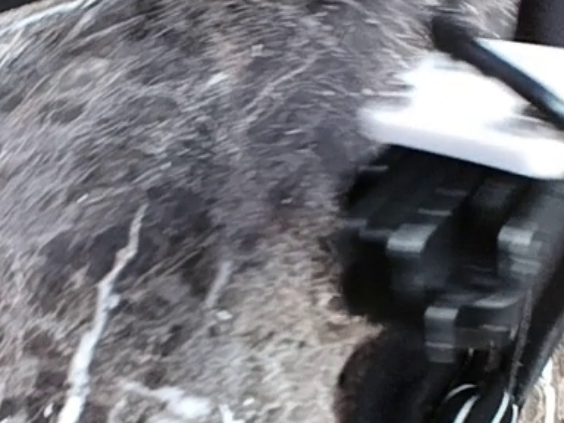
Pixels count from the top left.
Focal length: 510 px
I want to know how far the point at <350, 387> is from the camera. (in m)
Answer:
Somewhere near 0.155 m.
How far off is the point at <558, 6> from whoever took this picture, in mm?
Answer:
Around 116 mm.
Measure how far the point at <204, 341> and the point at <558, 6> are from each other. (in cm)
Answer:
Around 14.3 cm.
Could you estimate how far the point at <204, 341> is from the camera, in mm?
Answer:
It's about 151 mm away.
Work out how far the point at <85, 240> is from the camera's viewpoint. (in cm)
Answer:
Somewhere near 15.8 cm.
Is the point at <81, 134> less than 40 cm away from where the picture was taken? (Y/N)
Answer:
Y.
